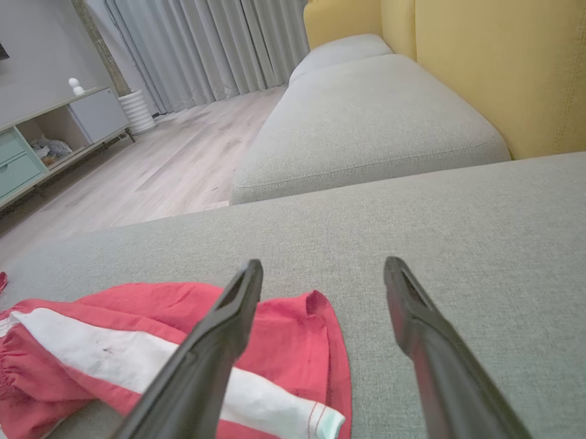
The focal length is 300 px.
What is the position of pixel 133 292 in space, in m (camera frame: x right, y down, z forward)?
(-0.136, 0.063, 0.264)

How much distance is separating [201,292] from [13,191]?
2333 millimetres

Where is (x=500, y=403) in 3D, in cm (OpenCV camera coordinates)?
(4.2, 3.7, 5.4)

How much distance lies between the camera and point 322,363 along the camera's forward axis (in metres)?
0.190

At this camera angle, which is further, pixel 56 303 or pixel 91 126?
pixel 91 126

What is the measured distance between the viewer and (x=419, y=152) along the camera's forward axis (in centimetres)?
53.5

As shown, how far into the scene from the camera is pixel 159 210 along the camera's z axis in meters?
1.524

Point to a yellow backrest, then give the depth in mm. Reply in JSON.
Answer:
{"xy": [569, 67], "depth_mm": 402}

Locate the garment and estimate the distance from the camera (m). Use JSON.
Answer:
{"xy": [130, 347], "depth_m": 0.219}

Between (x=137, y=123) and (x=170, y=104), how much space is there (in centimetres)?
80.4

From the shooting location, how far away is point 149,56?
361.3 centimetres

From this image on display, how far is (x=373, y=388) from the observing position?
179mm

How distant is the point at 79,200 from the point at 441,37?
213.9cm

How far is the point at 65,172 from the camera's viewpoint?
9.057 feet

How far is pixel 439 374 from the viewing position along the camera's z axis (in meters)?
0.062

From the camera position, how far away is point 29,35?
2540mm

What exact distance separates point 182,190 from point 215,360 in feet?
5.539

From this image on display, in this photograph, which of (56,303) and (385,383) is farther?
(56,303)

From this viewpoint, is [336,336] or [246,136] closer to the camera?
[336,336]
